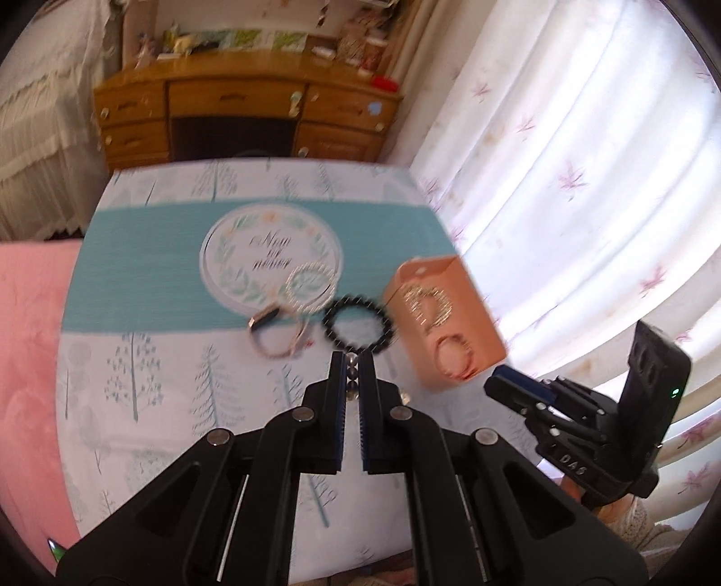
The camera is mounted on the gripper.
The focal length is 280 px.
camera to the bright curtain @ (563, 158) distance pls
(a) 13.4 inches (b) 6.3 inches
(a) 13.4 inches
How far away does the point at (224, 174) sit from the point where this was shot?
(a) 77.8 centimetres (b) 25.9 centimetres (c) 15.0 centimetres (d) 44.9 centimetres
(d) 44.9 centimetres
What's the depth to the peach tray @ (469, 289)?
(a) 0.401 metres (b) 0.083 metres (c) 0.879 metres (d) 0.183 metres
(a) 0.401 metres
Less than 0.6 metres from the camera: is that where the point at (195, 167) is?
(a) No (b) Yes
(b) Yes
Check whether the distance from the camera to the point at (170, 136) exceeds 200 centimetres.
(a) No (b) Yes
(a) No
